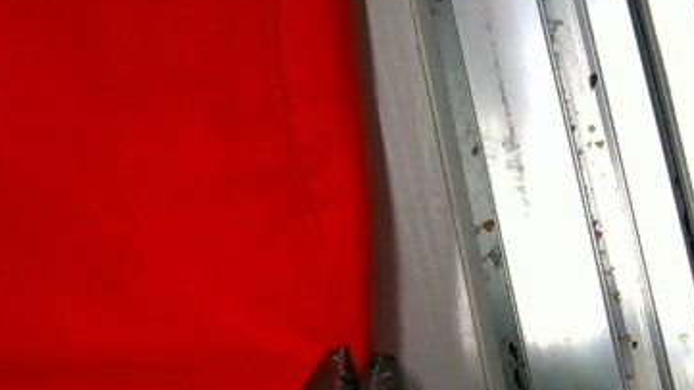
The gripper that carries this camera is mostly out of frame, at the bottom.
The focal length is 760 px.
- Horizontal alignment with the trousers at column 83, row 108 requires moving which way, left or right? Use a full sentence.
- To reach the trousers at column 83, row 108, the hand has to go left.
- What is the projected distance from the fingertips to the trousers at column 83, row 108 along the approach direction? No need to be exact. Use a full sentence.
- The forward distance from the fingertips along the gripper's pointing direction to the trousers at column 83, row 108 is 0.07m.
